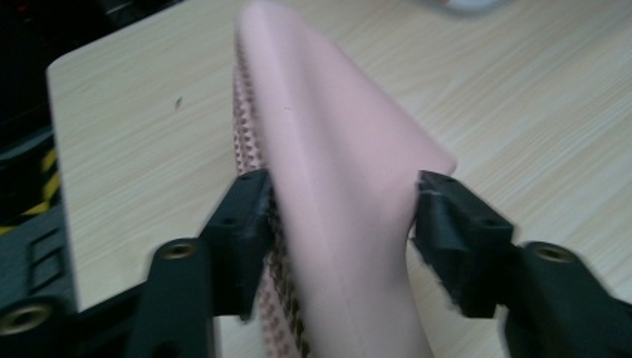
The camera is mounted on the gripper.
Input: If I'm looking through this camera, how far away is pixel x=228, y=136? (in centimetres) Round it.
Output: Looks like 26 centimetres.
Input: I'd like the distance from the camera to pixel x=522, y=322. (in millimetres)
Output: The depth is 66 millimetres.
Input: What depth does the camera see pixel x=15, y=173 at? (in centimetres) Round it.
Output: Roughly 127 centimetres from the viewpoint.
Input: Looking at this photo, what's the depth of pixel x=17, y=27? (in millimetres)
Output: That's 1190 millimetres.
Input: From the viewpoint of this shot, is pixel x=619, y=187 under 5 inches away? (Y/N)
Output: N
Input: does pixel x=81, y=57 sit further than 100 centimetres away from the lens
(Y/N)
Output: N
